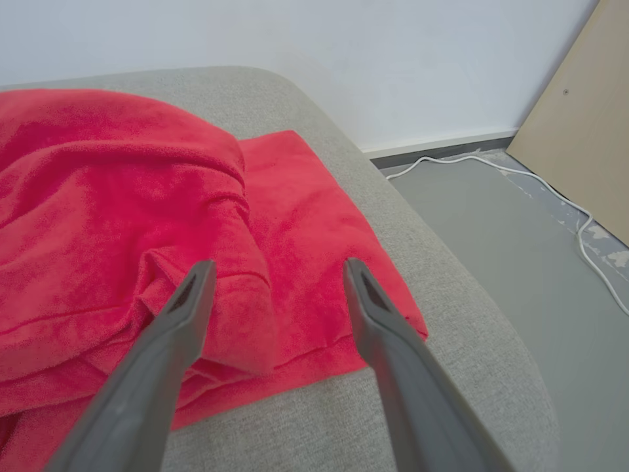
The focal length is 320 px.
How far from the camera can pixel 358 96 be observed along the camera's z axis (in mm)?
695

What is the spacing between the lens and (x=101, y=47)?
1.371 feet

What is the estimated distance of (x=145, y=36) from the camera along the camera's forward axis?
1.433 ft

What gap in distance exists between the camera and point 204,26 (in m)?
0.463

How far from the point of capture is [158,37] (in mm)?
445

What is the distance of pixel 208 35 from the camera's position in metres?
0.473

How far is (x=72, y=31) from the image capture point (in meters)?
0.391

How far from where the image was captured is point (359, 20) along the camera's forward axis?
1.870 feet
